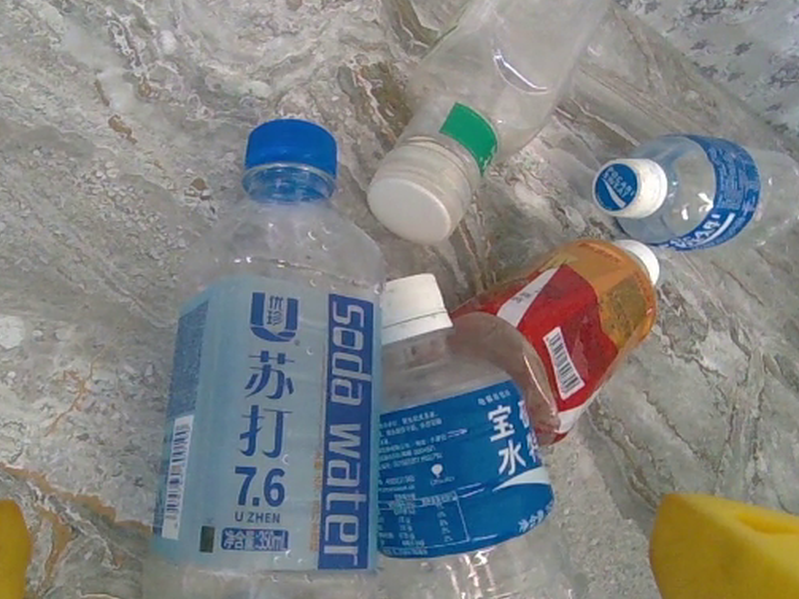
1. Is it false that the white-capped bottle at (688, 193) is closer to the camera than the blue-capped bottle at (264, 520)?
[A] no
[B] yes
[B] yes
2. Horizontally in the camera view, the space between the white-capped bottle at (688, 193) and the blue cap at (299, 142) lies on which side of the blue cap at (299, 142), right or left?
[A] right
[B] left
[A] right
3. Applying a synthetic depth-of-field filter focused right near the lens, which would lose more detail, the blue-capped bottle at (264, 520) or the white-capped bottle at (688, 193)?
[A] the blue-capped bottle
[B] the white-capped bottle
[B] the white-capped bottle
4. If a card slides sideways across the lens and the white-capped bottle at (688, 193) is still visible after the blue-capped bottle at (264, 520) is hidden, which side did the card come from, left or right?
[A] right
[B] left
[B] left
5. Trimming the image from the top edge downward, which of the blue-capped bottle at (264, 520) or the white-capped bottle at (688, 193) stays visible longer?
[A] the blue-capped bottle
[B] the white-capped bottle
[A] the blue-capped bottle
